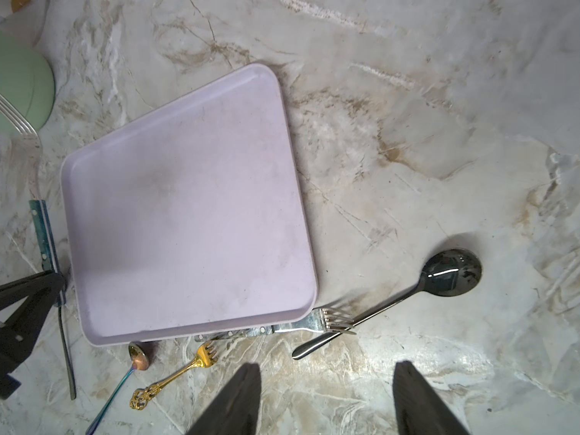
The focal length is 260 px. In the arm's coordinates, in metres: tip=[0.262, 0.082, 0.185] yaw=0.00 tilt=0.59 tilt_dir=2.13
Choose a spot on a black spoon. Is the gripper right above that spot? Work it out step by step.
Black spoon: pixel (387, 305)
Where the gripper would land: (386, 287)
Error right in the picture ≈ 0.001 m
Error up in the picture ≈ -0.015 m
Picture right, in the arm's axes = (cos(yaw), sin(yaw)) = (cos(0.00), sin(0.00)) = (1.000, 0.000)
Picture up, in the arm's axes = (-sin(yaw), cos(yaw)) = (0.000, 1.000)
Move = error right × picture right + error up × picture up = 0.001 × (1.000, 0.000) + (-0.015) × (0.000, 1.000) = (0.001, -0.015) m
Goal = tip + move = (0.262, 0.082) + (0.001, -0.015) = (0.263, 0.067) m
Distance to move = √(0.001² + (-0.015)²) = 0.015 m
Lined up (within 0.02 m)? 0.015 < 0.02, so yes
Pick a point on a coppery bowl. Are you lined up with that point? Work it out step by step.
Coppery bowl: pixel (140, 359)
Where the gripper would land: (386, 287)
Error right in the picture ≈ -0.326 m
Error up in the picture ≈ -0.109 m
Picture right, in the arm's axes = (cos(yaw), sin(yaw)) = (cos(0.00), sin(0.00)) = (1.000, 0.000)
Picture up, in the arm's axes = (-sin(yaw), cos(yaw)) = (0.000, 1.000)
Move = error right × picture right + error up × picture up = -0.326 × (1.000, 0.000) + (-0.109) × (0.000, 1.000) = (-0.326, -0.109) m
Goal = tip + move = (0.262, 0.082) + (-0.326, -0.109) = (-0.064, -0.027) m
Distance to move = √((-0.326)² + (-0.109)²) = 0.344 m
Lined up (within 0.02 m)? 0.344 ≥ 0.02, so no
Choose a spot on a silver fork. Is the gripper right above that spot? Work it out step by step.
Silver fork: pixel (324, 320)
Where the gripper would land: (386, 287)
Error right in the picture ≈ -0.066 m
Error up in the picture ≈ -0.037 m
Picture right, in the arm's axes = (cos(yaw), sin(yaw)) = (cos(0.00), sin(0.00)) = (1.000, 0.000)
Picture up, in the arm's axes = (-sin(yaw), cos(yaw)) = (0.000, 1.000)
Move = error right × picture right + error up × picture up = -0.066 × (1.000, 0.000) + (-0.037) × (0.000, 1.000) = (-0.066, -0.037) m
Goal = tip + move = (0.262, 0.082) + (-0.066, -0.037) = (0.196, 0.045) m
Distance to move = √((-0.066)² + (-0.037)²) = 0.076 m
Lined up (within 0.02 m)? 0.076 ≥ 0.02, so no
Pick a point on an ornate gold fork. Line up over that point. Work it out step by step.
Ornate gold fork: pixel (174, 376)
Where the gripper would land: (386, 287)
Error right in the picture ≈ -0.272 m
Error up in the picture ≈ -0.125 m
Picture right, in the arm's axes = (cos(yaw), sin(yaw)) = (cos(0.00), sin(0.00)) = (1.000, 0.000)
Picture up, in the arm's axes = (-sin(yaw), cos(yaw)) = (0.000, 1.000)
Move = error right × picture right + error up × picture up = -0.272 × (1.000, 0.000) + (-0.125) × (0.000, 1.000) = (-0.272, -0.125) m
Goal = tip + move = (0.262, 0.082) + (-0.272, -0.125) = (-0.010, -0.043) m
Distance to move = √((-0.272)² + (-0.125)²) = 0.299 m
Lined up to begin with (within 0.02 m)? 0.299 ≥ 0.02, so no
